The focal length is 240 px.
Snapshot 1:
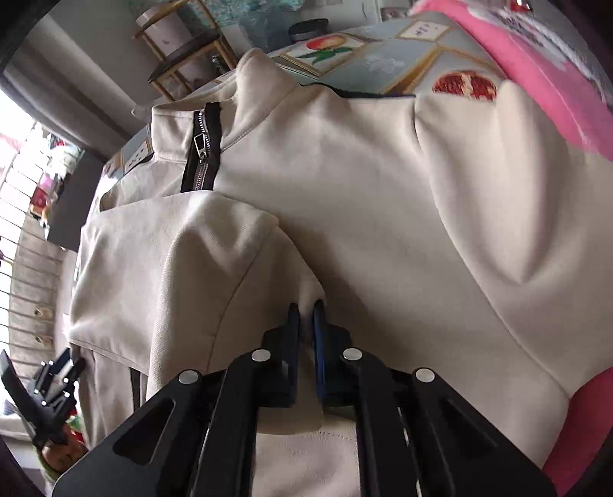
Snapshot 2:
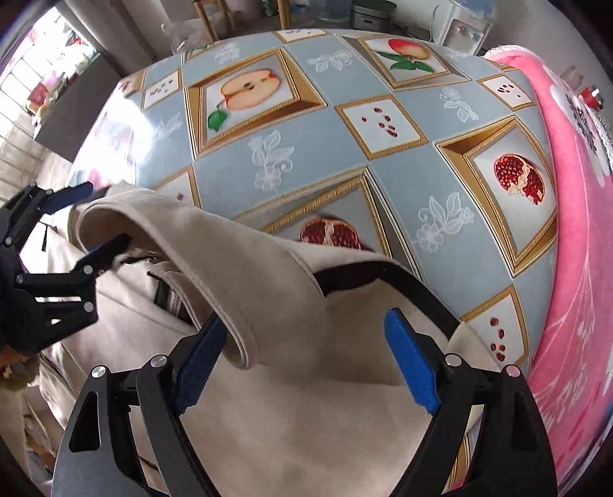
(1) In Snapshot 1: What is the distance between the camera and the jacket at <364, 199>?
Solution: The depth is 142mm.
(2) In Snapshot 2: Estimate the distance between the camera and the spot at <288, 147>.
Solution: Approximately 178mm.
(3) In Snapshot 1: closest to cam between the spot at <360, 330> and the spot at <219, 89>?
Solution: It's the spot at <360, 330>.
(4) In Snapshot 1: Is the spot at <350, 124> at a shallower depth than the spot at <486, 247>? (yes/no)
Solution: No
